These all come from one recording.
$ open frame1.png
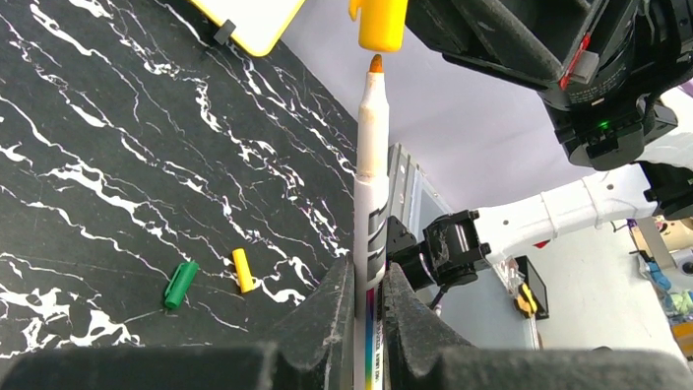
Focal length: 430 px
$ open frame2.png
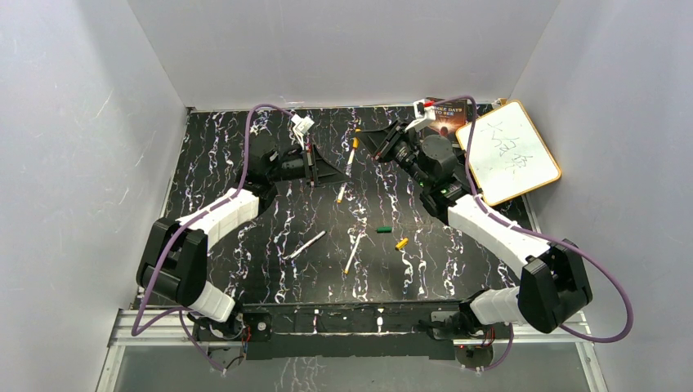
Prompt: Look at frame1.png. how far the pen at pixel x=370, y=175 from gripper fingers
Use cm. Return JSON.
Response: {"estimate_cm": 4.5}

